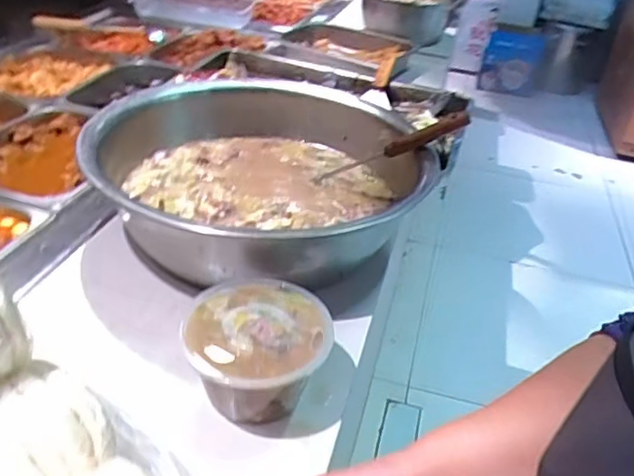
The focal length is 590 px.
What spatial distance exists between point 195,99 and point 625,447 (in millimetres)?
832

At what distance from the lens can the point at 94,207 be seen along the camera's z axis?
87.3 cm

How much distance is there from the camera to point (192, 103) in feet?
3.00

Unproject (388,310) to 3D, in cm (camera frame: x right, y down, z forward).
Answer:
(23.4, 23.8, 191.2)

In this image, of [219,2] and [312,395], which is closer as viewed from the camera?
[312,395]

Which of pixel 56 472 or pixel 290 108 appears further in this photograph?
pixel 290 108

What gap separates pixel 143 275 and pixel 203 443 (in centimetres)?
25.5

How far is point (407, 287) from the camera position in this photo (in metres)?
2.01

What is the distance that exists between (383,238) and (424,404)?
104.2 centimetres

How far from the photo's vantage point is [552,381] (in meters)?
0.41

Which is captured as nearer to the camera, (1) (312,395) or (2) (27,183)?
(1) (312,395)

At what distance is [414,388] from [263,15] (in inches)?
48.31

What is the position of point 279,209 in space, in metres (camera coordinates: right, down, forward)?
(-0.050, -0.038, 0.790)

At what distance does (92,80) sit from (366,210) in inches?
32.42

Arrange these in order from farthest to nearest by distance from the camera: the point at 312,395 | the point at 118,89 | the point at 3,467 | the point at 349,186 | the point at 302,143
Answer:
the point at 118,89, the point at 302,143, the point at 349,186, the point at 312,395, the point at 3,467

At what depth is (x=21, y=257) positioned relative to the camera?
0.76 meters

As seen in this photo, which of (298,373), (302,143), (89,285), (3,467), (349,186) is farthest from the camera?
(302,143)

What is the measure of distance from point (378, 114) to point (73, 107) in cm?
60.2

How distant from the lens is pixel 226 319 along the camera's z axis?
574mm

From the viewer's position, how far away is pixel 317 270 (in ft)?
2.38

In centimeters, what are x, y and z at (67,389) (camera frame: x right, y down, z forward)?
(-19.0, 11.5, 45.1)

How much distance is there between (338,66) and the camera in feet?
4.21

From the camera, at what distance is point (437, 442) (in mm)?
392
